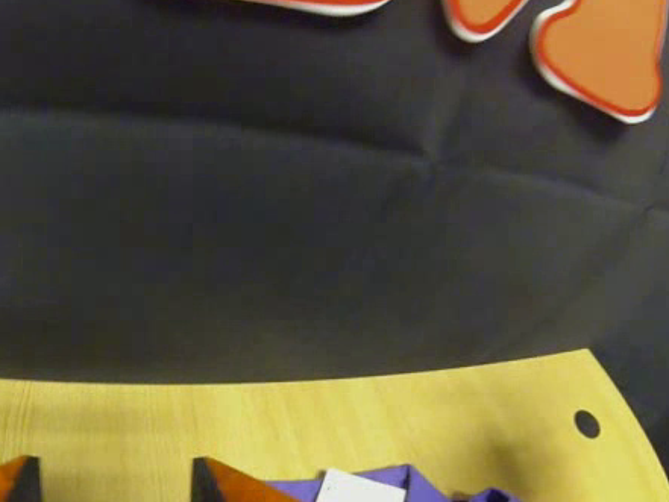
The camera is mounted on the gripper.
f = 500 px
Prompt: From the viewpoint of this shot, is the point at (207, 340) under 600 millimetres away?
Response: yes

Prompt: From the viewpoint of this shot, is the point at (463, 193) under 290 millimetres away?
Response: no

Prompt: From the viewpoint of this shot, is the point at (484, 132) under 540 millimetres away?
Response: yes

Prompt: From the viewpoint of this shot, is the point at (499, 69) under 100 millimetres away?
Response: no

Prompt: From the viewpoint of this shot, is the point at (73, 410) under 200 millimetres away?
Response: no

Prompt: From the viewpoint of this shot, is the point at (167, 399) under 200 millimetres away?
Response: no

